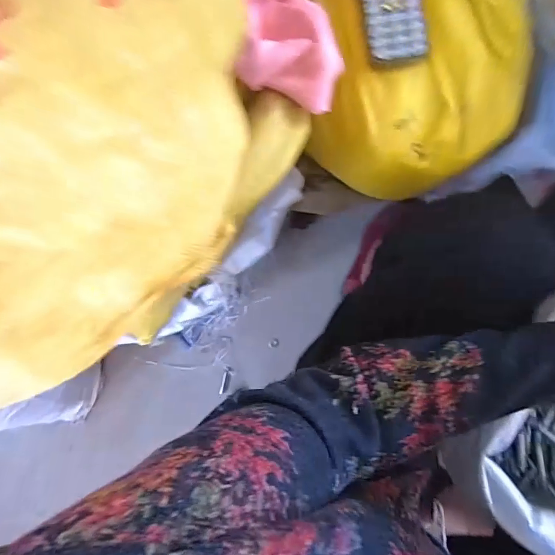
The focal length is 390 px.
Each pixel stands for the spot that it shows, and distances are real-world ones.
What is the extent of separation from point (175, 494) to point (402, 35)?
0.396 meters

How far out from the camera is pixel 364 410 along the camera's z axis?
0.940ft

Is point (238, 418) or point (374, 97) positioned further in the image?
point (374, 97)

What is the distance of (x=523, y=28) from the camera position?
0.390 metres

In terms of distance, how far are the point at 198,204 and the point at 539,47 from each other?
427mm

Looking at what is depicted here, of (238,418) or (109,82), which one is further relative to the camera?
(238,418)

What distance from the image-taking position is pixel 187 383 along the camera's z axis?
0.787 meters

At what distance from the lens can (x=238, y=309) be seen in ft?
2.581

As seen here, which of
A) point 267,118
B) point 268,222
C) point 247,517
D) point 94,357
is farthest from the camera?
point 268,222

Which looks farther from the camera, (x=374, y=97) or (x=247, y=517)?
(x=374, y=97)

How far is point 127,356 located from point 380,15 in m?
0.686

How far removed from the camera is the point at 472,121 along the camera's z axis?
0.391 metres

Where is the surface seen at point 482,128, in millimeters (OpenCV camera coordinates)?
(213, -155, 398)

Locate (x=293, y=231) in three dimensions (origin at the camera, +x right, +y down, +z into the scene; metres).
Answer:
(0.034, -0.093, 0.777)

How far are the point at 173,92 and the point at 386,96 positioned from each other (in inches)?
9.82

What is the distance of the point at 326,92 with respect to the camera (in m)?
0.340

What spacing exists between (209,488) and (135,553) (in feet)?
0.166

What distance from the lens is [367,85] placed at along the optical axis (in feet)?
1.232

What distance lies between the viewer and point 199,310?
0.487 metres

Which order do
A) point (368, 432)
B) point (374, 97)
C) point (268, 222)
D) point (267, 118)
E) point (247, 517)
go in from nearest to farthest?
1. point (247, 517)
2. point (368, 432)
3. point (267, 118)
4. point (374, 97)
5. point (268, 222)

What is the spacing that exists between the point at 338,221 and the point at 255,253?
11.91 inches

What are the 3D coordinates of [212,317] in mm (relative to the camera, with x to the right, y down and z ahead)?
(-129, 78, 784)

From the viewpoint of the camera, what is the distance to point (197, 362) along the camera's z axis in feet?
2.553
